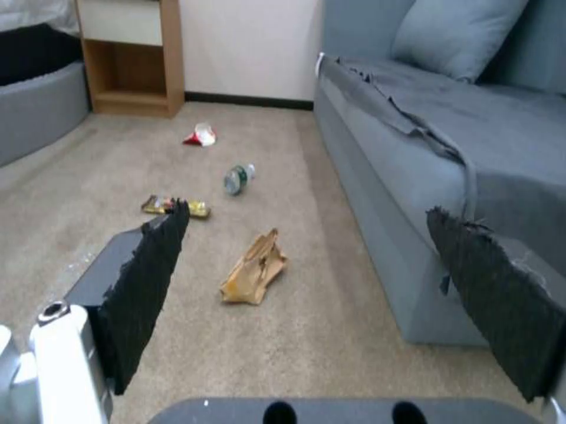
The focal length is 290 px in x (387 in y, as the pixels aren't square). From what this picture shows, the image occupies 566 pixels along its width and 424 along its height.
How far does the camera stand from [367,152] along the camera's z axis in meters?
0.76

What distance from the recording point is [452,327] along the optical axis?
57.6 cm

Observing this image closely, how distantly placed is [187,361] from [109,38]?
1.36 meters

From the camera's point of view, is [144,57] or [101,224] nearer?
[101,224]

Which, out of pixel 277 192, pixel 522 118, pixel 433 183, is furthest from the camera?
pixel 277 192

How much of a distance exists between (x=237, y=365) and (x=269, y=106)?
151.3cm

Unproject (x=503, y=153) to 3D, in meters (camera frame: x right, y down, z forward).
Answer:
(0.366, -0.076, 0.475)

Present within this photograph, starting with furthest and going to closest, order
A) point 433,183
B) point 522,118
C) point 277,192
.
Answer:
1. point 277,192
2. point 522,118
3. point 433,183

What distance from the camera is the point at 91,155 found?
3.679 feet

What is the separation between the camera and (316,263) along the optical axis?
0.77 metres

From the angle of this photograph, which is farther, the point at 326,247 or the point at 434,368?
the point at 326,247

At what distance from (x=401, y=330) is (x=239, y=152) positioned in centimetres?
88.8

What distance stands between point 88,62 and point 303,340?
149.8 cm

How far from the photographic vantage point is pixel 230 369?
20.70 inches

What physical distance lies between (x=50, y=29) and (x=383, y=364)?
1610 millimetres

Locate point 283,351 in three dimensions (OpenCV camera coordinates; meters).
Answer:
(0.000, 0.202, 0.564)

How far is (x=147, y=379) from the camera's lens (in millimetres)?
498

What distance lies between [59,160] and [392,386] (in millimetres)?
1231

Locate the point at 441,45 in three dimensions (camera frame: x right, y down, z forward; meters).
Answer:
(0.628, -0.509, 1.139)

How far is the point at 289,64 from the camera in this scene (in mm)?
1777

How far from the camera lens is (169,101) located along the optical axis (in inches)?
59.42

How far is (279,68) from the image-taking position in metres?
1.78

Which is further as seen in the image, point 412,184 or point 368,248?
point 368,248
